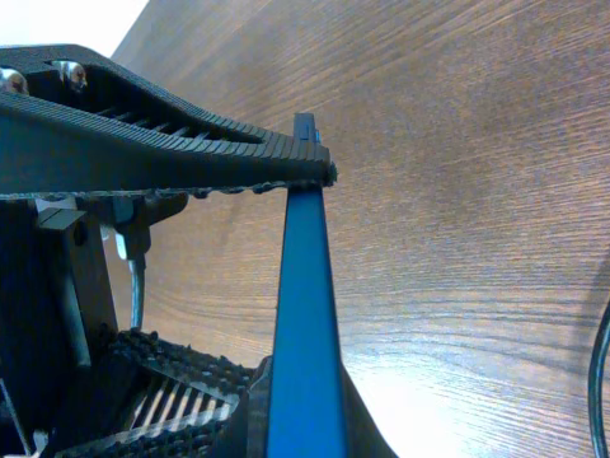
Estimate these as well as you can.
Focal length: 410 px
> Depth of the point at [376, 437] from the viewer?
It's roughly 6 cm from the lens.
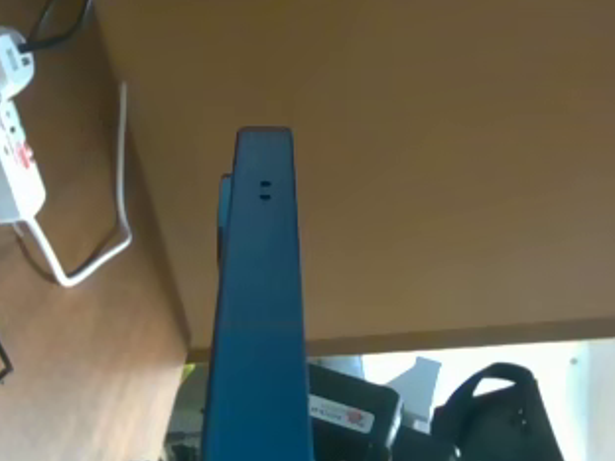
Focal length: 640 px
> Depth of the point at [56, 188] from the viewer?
It's roughly 64 cm from the lens.
